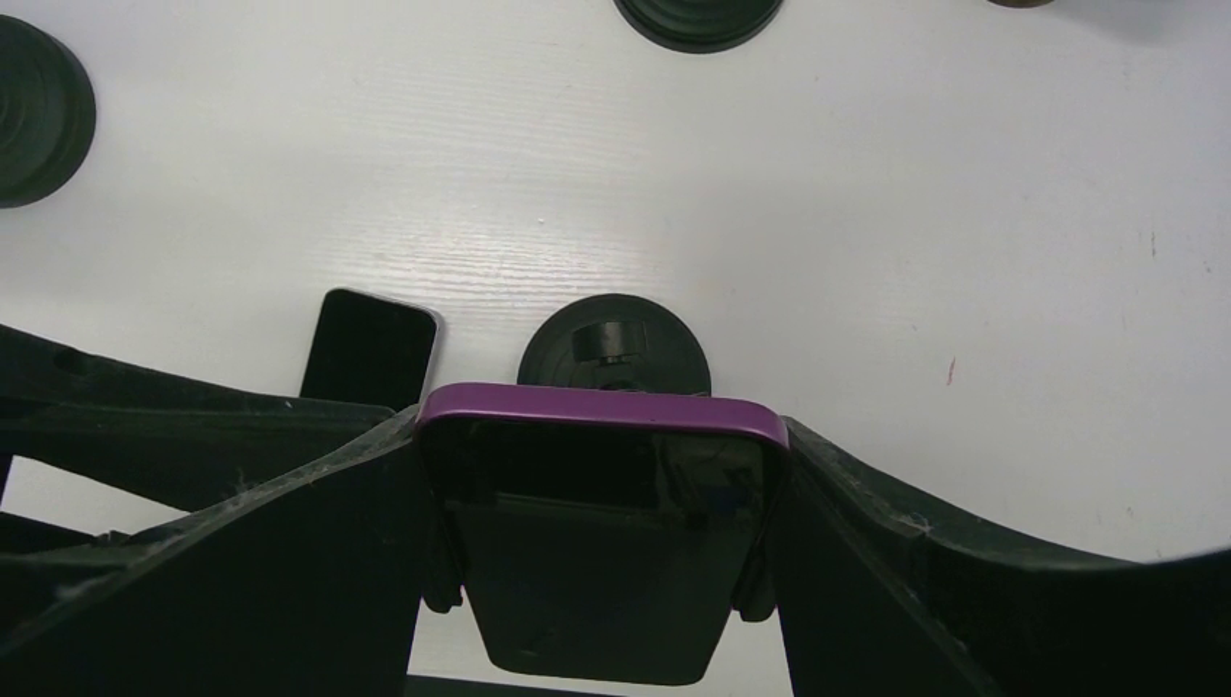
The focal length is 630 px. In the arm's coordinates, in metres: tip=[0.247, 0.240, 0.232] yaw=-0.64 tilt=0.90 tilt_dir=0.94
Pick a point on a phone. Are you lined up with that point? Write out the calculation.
Phone: at (604, 490)
Spot straight below the gripper: (600, 422)
Error right in the image ≈ 0.002 m
Error up in the image ≈ -0.011 m
Image right, in the arm's axes = (cos(yaw), sin(yaw)) = (cos(-0.64), sin(-0.64)) = (0.802, -0.597)
Image up, in the arm's axes = (-sin(yaw), cos(yaw)) = (0.597, 0.802)
Move = error right × image right + error up × image up = 0.002 × (0.802, -0.597) + (-0.011) × (0.597, 0.802) = (-0.005, -0.010) m
New position = tip + move = (0.247, 0.240) + (-0.005, -0.010) = (0.242, 0.230) m
Length of the move = √((-0.005)² + (-0.010)²) = 0.011 m
Lined up (within 0.02 m)? 0.011 < 0.02, so yes
